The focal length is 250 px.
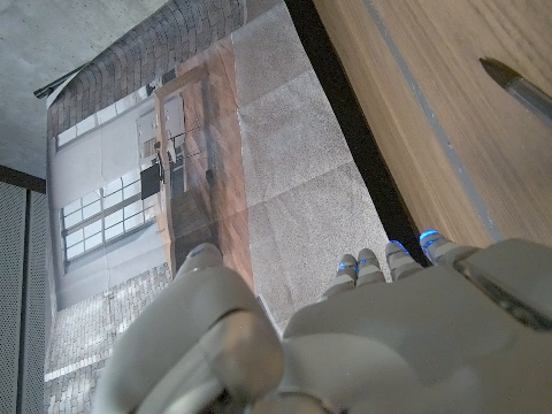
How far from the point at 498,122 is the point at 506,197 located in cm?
5.2

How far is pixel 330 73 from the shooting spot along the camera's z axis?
60.2 cm

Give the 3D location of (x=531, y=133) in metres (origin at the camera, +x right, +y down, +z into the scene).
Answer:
(0.150, -0.039, 0.138)

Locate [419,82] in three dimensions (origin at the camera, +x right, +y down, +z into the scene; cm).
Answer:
(14.8, -11.8, 25.6)

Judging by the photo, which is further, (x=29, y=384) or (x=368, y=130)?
(x=29, y=384)

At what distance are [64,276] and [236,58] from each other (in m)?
0.650

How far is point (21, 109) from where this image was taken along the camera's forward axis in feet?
3.709

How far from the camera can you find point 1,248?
47.85 inches

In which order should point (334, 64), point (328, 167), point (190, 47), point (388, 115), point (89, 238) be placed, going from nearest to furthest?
point (388, 115) < point (328, 167) < point (334, 64) < point (89, 238) < point (190, 47)

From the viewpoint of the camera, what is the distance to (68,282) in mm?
655

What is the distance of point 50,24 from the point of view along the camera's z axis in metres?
0.910

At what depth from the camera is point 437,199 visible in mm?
302

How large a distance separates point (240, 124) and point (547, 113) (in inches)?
21.69

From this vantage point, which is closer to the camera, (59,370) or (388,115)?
(388,115)

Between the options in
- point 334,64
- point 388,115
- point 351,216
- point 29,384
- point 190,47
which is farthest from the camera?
point 29,384

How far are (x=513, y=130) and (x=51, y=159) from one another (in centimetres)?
104.9

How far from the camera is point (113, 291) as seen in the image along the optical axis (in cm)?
60.0

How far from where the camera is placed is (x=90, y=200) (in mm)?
711

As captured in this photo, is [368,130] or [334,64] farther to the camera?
[334,64]

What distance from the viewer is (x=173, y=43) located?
0.797m

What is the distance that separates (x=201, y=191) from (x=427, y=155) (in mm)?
459

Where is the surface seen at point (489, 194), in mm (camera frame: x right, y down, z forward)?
(176, -9, 195)

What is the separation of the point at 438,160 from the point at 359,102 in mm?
326
